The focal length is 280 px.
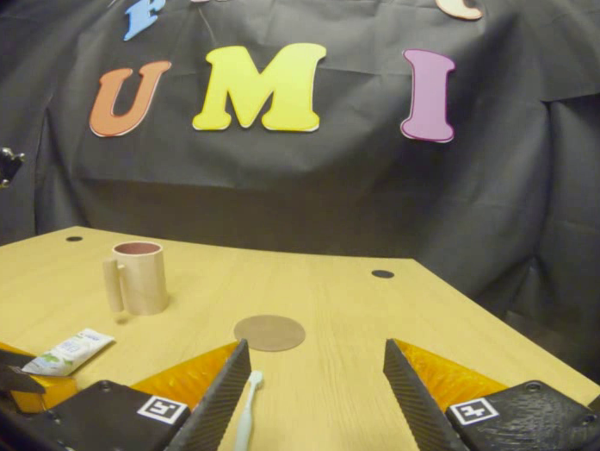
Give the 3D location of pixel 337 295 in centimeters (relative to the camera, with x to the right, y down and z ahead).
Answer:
(6.0, 13.0, 43.7)

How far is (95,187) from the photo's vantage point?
70.2 centimetres

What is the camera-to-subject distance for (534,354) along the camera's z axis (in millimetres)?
213

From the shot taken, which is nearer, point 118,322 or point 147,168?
point 118,322

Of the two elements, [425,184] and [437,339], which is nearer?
[437,339]

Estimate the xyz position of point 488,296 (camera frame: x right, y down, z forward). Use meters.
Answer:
(0.537, 0.236, 0.634)

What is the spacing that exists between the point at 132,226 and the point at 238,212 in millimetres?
345

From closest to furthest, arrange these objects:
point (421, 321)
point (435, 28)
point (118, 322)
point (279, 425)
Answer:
point (279, 425)
point (118, 322)
point (421, 321)
point (435, 28)

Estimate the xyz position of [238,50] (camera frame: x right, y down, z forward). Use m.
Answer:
(-0.197, -0.591, 0.657)

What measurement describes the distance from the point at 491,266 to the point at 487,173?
11.38 inches

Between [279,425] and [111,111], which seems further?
[111,111]

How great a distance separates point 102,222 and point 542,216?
4.351 feet

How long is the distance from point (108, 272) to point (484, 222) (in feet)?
2.590

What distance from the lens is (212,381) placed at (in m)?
0.096

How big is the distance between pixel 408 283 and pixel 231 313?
33.9 centimetres

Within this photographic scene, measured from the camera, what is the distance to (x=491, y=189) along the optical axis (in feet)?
1.954

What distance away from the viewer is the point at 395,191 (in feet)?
2.152

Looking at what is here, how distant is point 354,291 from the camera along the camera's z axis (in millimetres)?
452

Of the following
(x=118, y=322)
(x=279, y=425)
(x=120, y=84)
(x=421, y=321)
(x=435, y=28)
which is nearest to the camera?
(x=279, y=425)

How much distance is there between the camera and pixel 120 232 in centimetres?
71.5

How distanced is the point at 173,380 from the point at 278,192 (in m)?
0.612

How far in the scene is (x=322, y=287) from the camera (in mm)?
467

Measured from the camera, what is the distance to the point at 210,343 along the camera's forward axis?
26.9cm
